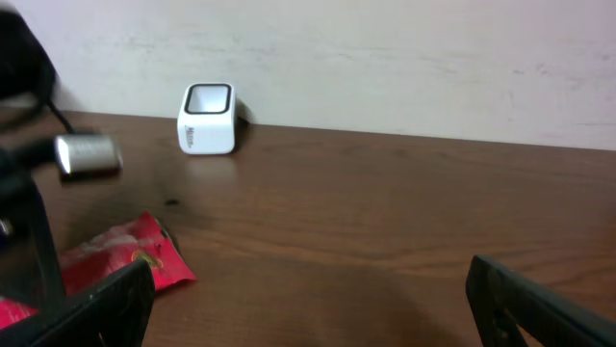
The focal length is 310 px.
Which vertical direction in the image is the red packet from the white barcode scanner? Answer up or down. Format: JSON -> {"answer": "down"}
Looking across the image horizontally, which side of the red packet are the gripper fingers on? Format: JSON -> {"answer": "right"}
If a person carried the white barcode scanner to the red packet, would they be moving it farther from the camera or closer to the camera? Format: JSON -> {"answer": "closer"}
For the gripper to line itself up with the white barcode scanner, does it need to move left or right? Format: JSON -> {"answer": "left"}
